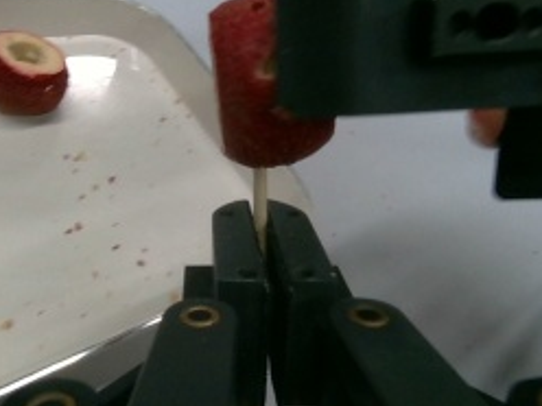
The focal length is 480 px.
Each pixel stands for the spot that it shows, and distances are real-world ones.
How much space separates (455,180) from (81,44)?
0.21m

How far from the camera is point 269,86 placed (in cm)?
7.4

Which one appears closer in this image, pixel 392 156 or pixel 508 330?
pixel 508 330

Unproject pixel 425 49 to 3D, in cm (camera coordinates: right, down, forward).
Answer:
(2.1, -2.2, 7.1)

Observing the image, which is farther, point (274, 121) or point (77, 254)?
point (77, 254)

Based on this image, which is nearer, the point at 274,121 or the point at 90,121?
the point at 274,121

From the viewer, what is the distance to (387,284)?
200 mm

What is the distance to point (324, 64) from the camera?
61 millimetres

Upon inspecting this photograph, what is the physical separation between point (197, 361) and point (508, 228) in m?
0.25

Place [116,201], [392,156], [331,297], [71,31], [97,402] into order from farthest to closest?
1. [392,156]
2. [71,31]
3. [116,201]
4. [331,297]
5. [97,402]

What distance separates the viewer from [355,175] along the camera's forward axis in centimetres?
23.8

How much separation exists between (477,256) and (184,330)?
0.21m

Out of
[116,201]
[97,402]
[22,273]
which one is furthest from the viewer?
[116,201]

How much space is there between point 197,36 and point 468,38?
0.691ft

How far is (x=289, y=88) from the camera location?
6.4 centimetres

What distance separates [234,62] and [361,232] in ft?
0.49

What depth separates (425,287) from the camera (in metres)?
0.21

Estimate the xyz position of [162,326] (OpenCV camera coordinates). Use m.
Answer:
(-0.015, 0.018, 0.066)

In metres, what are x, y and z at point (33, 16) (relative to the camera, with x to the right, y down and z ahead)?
(-0.100, -0.079, 0.190)

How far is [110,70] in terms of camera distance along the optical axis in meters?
0.20

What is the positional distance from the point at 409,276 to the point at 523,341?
0.182ft

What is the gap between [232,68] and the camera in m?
0.07

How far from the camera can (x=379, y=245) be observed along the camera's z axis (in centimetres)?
21.3
